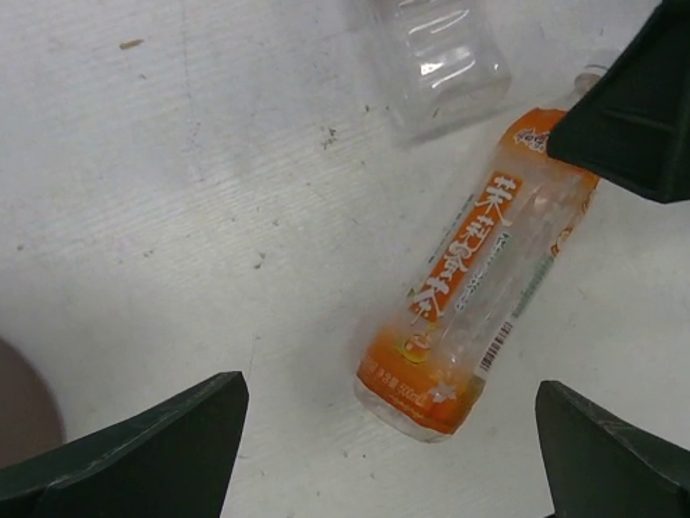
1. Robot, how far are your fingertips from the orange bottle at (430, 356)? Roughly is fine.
The fingertips are 116 millimeters from the orange bottle.
